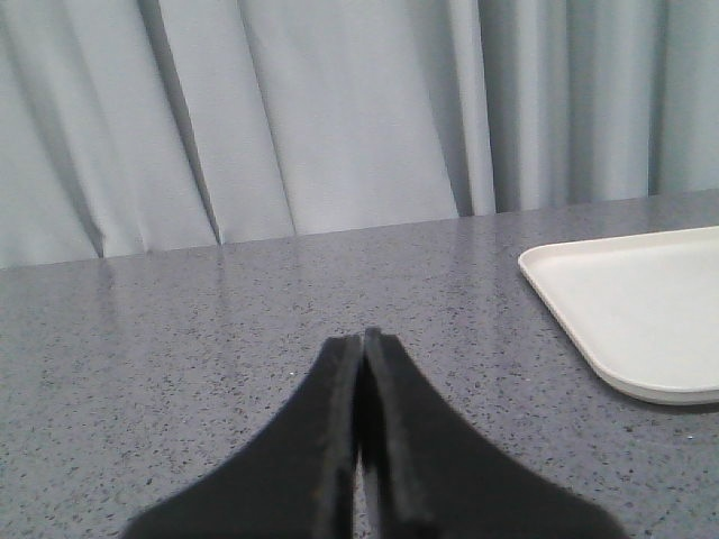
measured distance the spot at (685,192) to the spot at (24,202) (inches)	29.3
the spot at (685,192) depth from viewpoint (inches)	24.4
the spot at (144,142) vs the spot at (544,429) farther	spot at (144,142)
